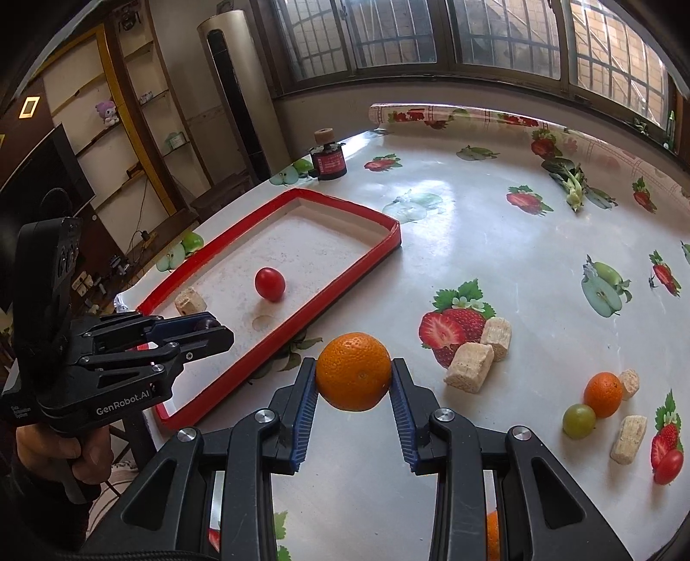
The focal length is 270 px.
Suppose a sound pulse were emitted from the camera. Which would it hit later, the red tomato near [269, 283] or the orange fruit near [353, 367]? Return JSON. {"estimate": "the red tomato"}
First claim: the orange fruit near [353, 367] is nearer the camera than the red tomato near [269, 283]. Second claim: the red tomato near [269, 283] is nearer the camera than the orange fruit near [353, 367]. Which is true, the second claim or the first claim? Return JSON. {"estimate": "the first claim"}
